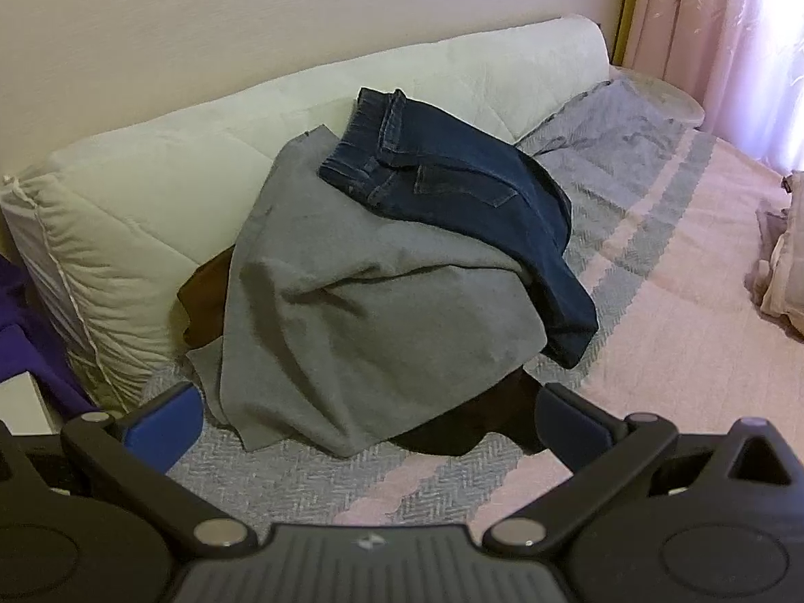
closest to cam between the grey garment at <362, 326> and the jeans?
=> the grey garment
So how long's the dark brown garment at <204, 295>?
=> 10.5 cm
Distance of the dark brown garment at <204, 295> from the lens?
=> 57.8 cm
